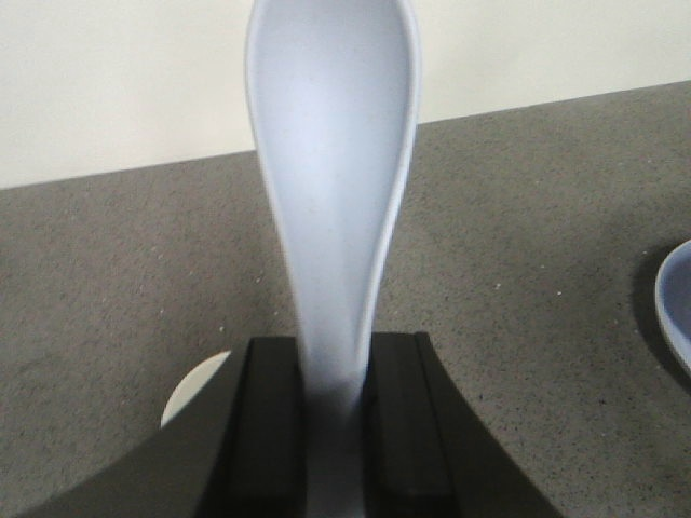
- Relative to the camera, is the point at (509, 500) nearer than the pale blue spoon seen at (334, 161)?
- Yes.
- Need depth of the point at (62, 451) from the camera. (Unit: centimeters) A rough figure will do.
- Close to 43 cm.
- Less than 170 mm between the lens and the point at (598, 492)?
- No.
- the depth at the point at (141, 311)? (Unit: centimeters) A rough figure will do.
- Roughly 52 cm.
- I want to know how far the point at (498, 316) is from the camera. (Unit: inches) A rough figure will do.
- It's about 20 in away.
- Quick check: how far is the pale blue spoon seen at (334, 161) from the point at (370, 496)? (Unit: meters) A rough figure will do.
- I get 0.06 m.
